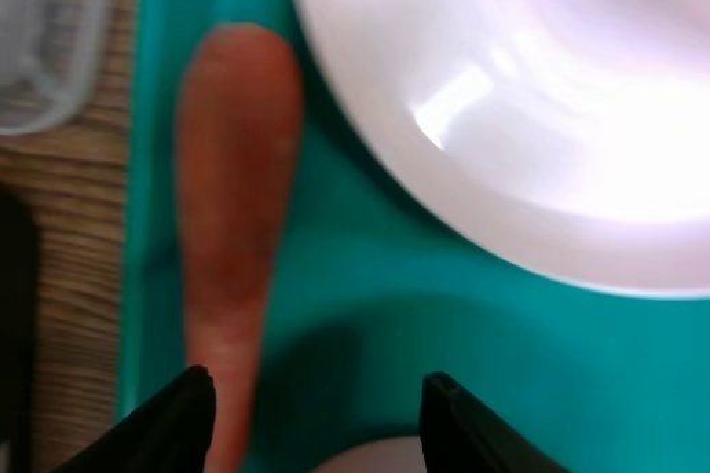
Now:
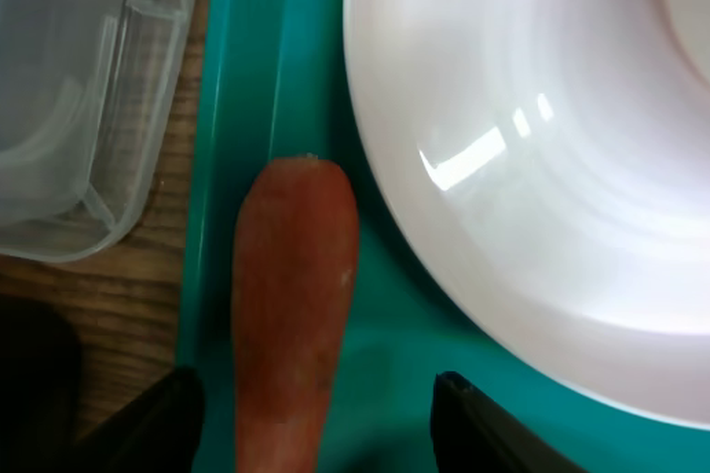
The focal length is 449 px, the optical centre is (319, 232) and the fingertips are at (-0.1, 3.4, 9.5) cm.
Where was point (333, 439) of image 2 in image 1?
[283, 314]
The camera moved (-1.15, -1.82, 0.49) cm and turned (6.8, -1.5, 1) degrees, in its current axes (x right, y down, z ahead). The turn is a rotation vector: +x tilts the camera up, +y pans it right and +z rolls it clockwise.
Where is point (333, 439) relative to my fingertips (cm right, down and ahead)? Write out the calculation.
Same point in image 1: (283, 314)
Lens distortion: small
Corrected for the turn = (283, 314) rotated by (-6.8, 1.5, -1) degrees = (296, 371)
Shift in y = 371 − 439 = -68 px
Pixels from centre = 371 − 232 = 139 px
Depth = (focal length × move down − pixels from centre × move ahead) / shift = (449 × (-1.82) − 139 × 0.49) / (-68) = (-817.18 − 68.11) / (-68) = -885.29 / (-68) = 13.0 cm
Right of the camera = (x − centre x) × depth / focal length = (333 − 319) × 13.0 / 449 = 0.4 cm
Down from the camera = (y − centre y) × depth / focal length = (439 − 232) × 13.0 / 449 = 6.0 cm
From the fingertips = (right, down, depth) − fingertips = (0.4, 6.0, 13.0) − (-0.1, 3.4, 9.5) = (0.5, 2.6, 3.5) cm
If I closed now, would that point be between the fingertips? no
